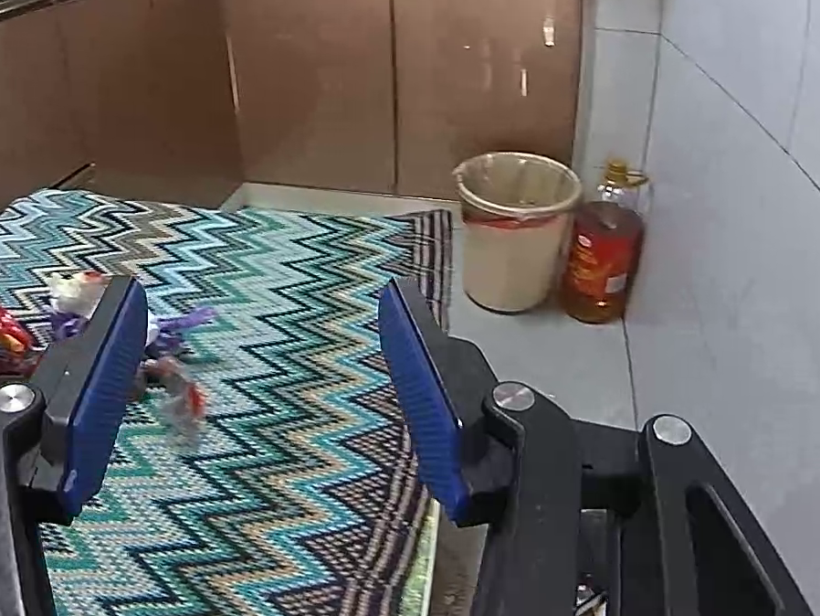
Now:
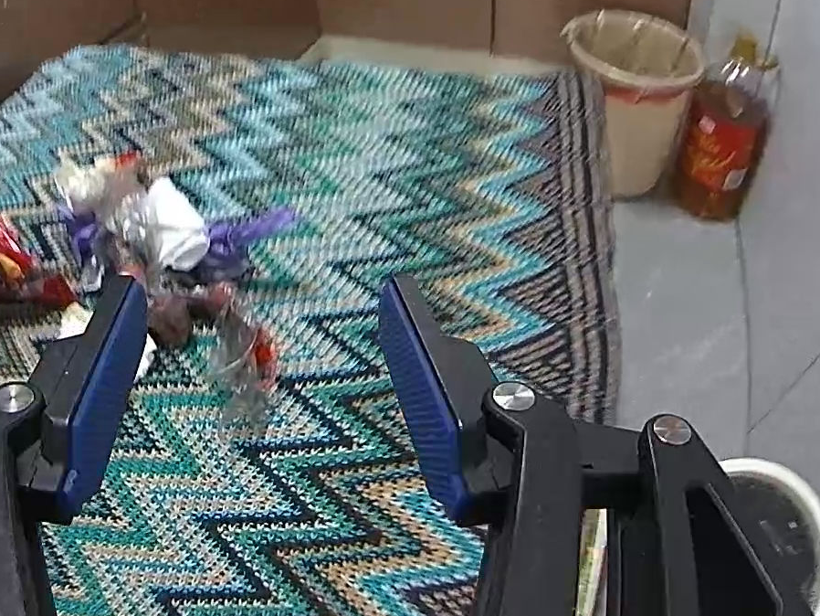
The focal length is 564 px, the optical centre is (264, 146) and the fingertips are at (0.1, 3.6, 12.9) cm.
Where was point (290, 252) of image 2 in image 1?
[214, 340]
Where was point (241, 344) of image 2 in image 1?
[181, 392]
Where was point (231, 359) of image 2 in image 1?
[175, 402]
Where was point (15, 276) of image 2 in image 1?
[19, 351]
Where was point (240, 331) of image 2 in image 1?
[181, 384]
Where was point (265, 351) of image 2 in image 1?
[197, 398]
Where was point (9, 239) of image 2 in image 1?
[13, 325]
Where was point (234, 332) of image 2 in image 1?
[176, 385]
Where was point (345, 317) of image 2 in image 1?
[251, 379]
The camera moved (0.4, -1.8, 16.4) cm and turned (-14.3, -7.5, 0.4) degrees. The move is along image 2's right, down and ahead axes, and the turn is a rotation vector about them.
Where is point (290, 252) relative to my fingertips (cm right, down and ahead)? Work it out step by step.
Same point in image 1: (214, 340)
Lens distortion: too large to triangulate
Depth ≈ 35.5 cm
Right of the camera = (x − centre x) × depth ÷ focal length = (290 − 264) × 35.5 ÷ 564 = 1.6 cm
Down from the camera = (y − centre y) × depth ÷ focal length = (252 − 146) × 35.5 ÷ 564 = 6.7 cm
Offset = (right, down, depth) − fingertips = (1.6, 6.7, 35.5) − (0.1, 3.6, 12.9) = (1.5, 3.1, 22.6) cm
If I closed now, would that point be between the fingertips? no
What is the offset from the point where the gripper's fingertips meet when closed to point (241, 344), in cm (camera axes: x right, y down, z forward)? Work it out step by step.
Same point in image 1: (181, 392)
Lens distortion: too large to triangulate
Depth ≈ 28.3 cm
Right of the camera ≈ -1.2 cm
Down from the camera ≈ 10.4 cm
Offset = (right, down, depth) − fingertips = (-1.2, 10.4, 28.3) − (0.1, 3.6, 12.9) = (-1.3, 6.8, 15.4) cm
If I closed now, would that point be between the fingertips? no
